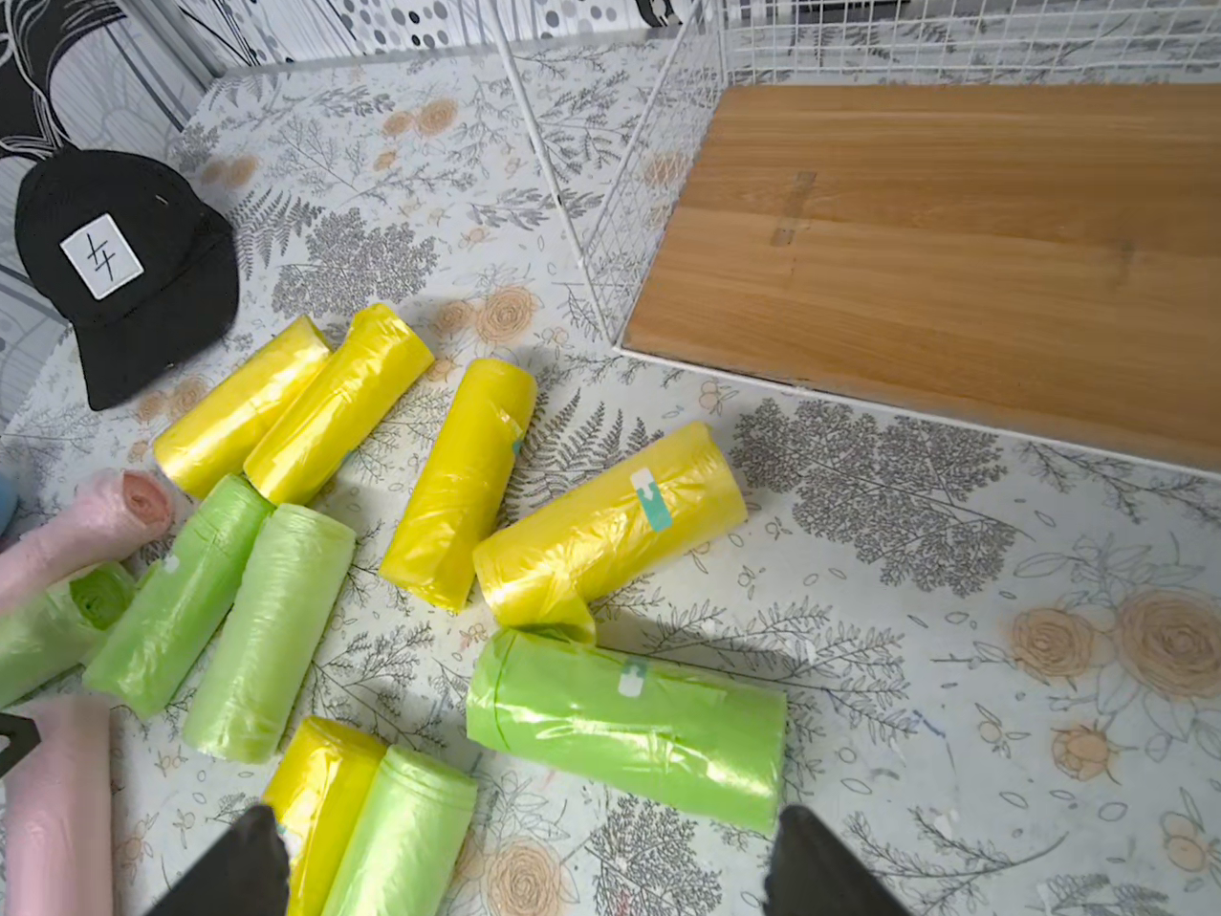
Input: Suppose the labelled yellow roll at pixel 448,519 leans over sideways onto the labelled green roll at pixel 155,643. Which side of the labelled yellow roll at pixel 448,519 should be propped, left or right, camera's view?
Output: left
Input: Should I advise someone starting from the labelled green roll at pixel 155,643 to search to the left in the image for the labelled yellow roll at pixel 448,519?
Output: no
